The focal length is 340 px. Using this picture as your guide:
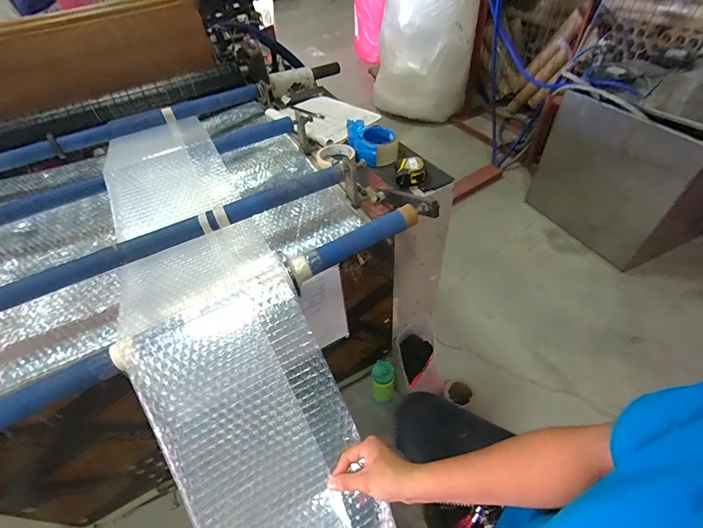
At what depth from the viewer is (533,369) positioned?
4.018 ft

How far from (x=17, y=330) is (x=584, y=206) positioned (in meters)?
1.94

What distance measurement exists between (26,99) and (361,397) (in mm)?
1346

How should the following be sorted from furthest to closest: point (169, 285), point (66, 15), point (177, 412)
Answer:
point (66, 15) → point (169, 285) → point (177, 412)

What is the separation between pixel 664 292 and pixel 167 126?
6.179 feet

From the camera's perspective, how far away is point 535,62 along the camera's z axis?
1996 mm

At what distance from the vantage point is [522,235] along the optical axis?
5.291 ft

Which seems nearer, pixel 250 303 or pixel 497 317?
pixel 250 303

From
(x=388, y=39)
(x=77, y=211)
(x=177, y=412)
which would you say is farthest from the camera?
(x=388, y=39)

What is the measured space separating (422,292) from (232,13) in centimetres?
103.7

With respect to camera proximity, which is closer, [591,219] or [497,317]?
[497,317]

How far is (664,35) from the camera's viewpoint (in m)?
1.61

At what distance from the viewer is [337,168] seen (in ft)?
2.17

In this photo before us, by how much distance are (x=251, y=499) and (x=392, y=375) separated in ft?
2.20

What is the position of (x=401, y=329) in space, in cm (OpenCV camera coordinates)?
(16.0, 20.9, 110.0)

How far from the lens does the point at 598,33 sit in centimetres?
180.1

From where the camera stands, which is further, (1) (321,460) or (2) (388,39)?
(2) (388,39)

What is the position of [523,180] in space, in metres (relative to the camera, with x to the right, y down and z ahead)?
(0.972, -0.469, 1.943)

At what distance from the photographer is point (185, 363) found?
1.455 ft

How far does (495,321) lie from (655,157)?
2.574ft

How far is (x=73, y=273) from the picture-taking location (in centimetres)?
54.8

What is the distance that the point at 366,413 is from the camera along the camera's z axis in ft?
3.61

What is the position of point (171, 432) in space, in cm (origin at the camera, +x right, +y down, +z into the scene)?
(-22.5, 21.1, 43.1)
